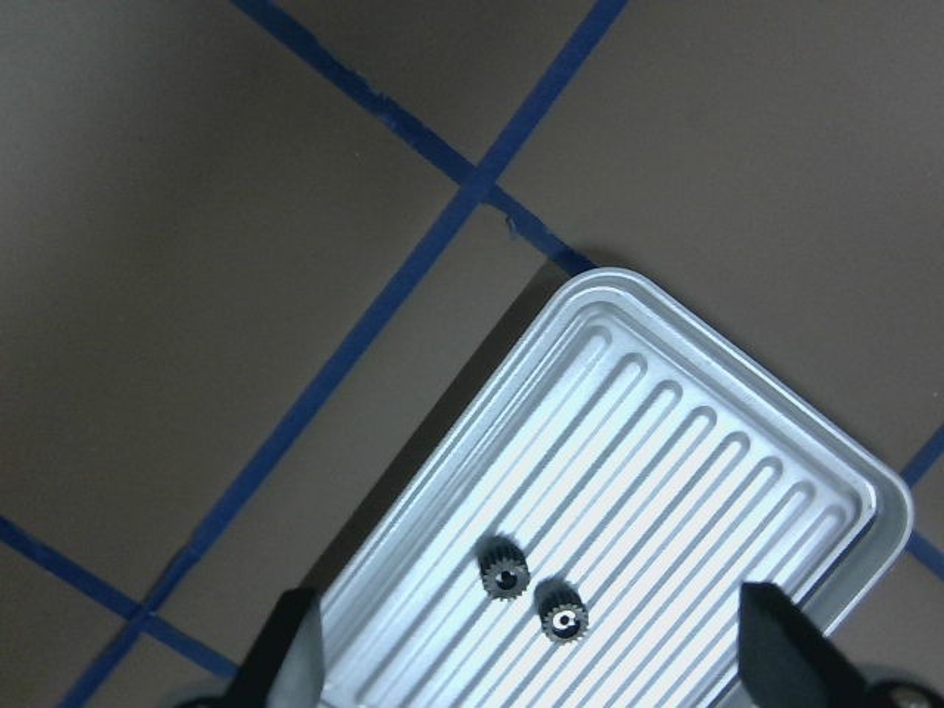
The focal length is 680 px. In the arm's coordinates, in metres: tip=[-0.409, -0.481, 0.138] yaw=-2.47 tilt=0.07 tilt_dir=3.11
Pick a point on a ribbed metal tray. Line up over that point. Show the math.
Ribbed metal tray: at (657, 472)
Spot straight below the gripper: (487, 446)
Error right in the picture ~ 0.075 m
Error up in the picture ~ -0.015 m
Picture right, in the arm's axes = (cos(yaw), sin(yaw)) = (cos(-2.47), sin(-2.47)) = (-0.783, -0.622)
Picture up, in the arm's axes = (-sin(yaw), cos(yaw)) = (0.622, -0.783)
Move = error right * picture right + error up * picture up = 0.075 * (-0.783, -0.622) + (-0.015) * (0.622, -0.783) = (-0.068, -0.035) m
Target = tip + move = (-0.409, -0.481) + (-0.068, -0.035) = (-0.477, -0.516) m
Distance to move = sqrt((-0.068)**2 + (-0.035)**2) = 0.076 m
Lined up to begin with (within 0.02 m)? 0.076 >= 0.02, so no
